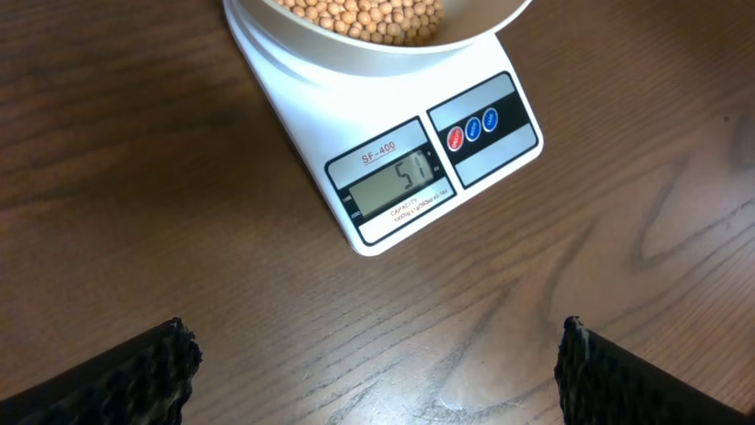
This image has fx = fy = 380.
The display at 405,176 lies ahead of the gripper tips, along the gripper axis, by 14.6 cm.
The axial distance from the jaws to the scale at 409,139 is 15.7 cm.
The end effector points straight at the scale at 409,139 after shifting 1.8 cm right and 1.0 cm up.
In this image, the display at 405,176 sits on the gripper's right.
